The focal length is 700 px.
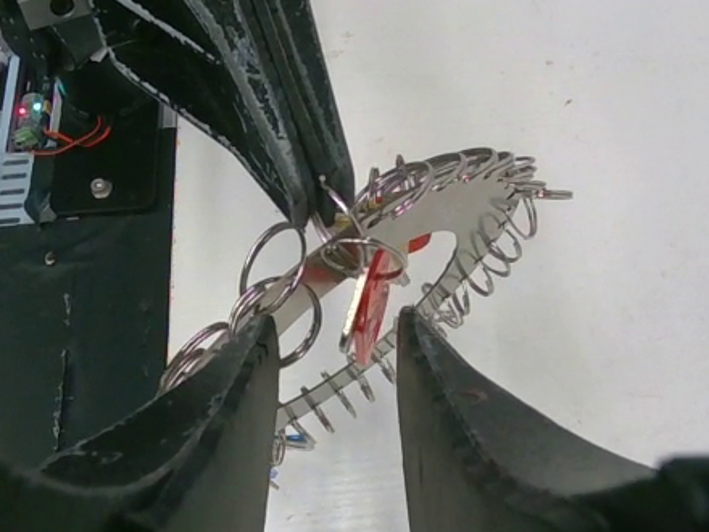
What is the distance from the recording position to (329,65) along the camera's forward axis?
49.8 centimetres

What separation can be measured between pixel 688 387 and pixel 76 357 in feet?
1.181

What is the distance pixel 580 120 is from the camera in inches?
18.72

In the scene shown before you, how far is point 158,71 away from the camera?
6.85 inches

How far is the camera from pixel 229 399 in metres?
0.096

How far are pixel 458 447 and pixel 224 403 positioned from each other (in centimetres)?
3.2

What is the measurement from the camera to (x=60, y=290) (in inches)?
17.07

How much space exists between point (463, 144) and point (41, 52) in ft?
0.884

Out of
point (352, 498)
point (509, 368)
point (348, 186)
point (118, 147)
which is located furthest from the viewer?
point (118, 147)

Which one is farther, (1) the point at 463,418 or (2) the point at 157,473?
(1) the point at 463,418

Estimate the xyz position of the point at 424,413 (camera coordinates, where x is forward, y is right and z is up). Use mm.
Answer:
(92, 9, -19)

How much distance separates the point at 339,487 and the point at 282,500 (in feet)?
0.104

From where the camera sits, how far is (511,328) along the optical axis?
0.419 meters

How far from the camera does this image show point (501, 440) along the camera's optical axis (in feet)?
0.267

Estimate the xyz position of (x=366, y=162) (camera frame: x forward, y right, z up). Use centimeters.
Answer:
(46.7, 0.8, 7.0)

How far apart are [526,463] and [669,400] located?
36.8cm

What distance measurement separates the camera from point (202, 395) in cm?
9.7

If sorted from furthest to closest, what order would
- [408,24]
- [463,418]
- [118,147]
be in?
[408,24]
[118,147]
[463,418]

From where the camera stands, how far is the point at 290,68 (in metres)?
0.140

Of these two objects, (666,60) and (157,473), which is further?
(666,60)

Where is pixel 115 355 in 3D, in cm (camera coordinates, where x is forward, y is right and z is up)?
(41.7, -14.4, -5.4)

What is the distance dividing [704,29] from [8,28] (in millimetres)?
470
